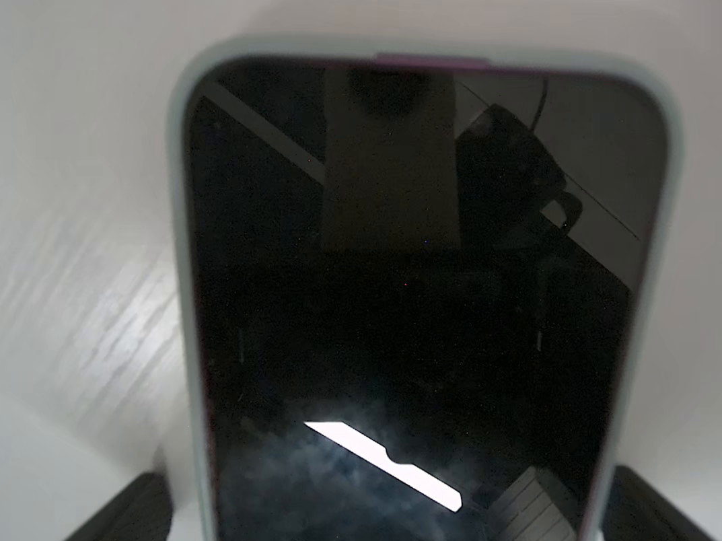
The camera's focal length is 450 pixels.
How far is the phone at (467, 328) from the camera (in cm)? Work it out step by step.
True size: about 8.5 cm
Opposite edges: (184, 327), (636, 330)
Apparent size = sqrt((636 - 184)^2 + (330 - 327)^2) = 452 px
Depth = focal length * true size / apparent size = 450 * 8.5 / 452 = 8.5 cm
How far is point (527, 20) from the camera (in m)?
0.071
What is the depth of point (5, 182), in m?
0.076
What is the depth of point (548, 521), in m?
0.097
